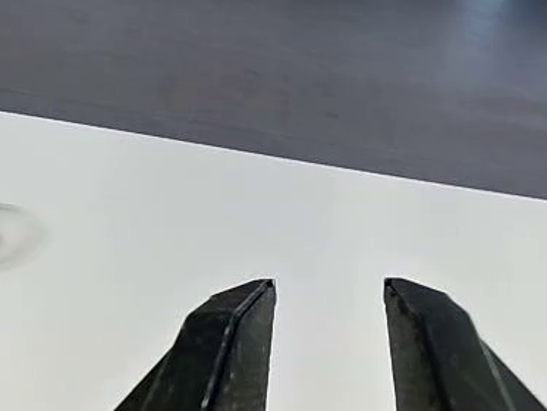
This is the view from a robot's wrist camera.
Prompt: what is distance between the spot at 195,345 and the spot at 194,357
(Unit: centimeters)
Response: 0.2 cm.

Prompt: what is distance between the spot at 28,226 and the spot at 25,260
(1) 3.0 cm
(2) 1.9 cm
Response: (1)

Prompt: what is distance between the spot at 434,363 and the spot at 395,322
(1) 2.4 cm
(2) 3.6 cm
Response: (1)

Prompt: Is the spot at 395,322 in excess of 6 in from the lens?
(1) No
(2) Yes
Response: (1)

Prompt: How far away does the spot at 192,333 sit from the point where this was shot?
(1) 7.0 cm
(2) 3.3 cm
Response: (1)

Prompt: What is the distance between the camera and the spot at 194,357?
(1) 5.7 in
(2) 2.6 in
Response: (2)

